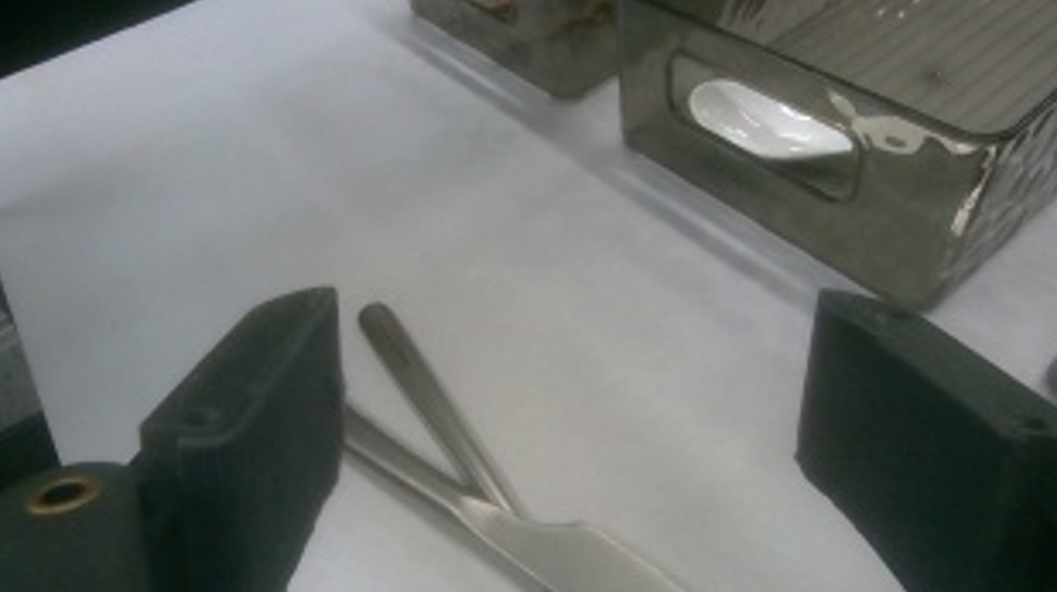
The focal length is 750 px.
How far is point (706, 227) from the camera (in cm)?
29.8
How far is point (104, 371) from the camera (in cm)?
29.2
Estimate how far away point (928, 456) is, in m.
0.08
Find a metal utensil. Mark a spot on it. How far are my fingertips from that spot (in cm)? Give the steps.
Where the fingertips would meet: pixel (564, 328), depth ≈ 11.2 cm
Metal utensil: pixel (583, 566), depth ≈ 20.7 cm
Forward = object depth - fingertip depth = 20.7 - 11.2 = 9.5 cm
Right of the fingertips ≈ 1.3 cm
Down from the fingertips ≈ 7.2 cm
Total distance = √(forward² + right² + down²) = √(9.5² + 1.3² + 7.2²) = 12.0 cm
